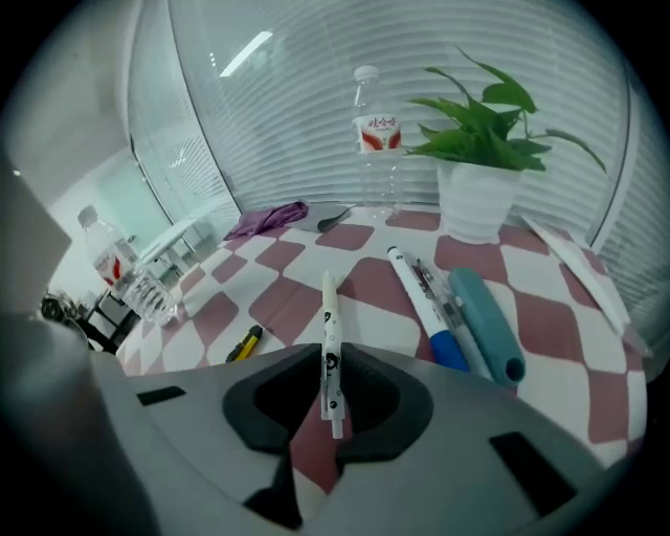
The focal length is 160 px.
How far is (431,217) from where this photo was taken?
9.07 inches

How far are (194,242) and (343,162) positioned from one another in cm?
165.5

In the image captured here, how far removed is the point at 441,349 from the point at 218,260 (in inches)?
15.86

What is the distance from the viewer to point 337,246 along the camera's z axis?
0.229 m

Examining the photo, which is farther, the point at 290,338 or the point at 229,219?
the point at 229,219

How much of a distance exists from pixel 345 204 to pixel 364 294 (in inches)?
9.98

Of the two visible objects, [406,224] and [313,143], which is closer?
[406,224]

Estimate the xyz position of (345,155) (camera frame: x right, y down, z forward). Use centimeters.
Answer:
(2.6, -23.7, 29.9)

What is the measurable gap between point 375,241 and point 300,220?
182mm

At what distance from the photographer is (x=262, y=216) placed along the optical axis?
14.16 inches

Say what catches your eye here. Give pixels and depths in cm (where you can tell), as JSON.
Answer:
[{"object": "marker", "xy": [421, 298], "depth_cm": 11.9}, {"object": "white pen", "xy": [330, 298]}]

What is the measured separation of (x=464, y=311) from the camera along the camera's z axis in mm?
101

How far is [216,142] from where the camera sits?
1.358 feet

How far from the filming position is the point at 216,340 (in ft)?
0.488

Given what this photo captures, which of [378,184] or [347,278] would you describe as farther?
[378,184]

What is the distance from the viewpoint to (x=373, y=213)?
0.870 feet

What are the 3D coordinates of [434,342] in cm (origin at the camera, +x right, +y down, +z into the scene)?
(7.0, 5.3, 9.2)

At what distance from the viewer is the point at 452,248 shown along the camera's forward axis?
0.553 ft
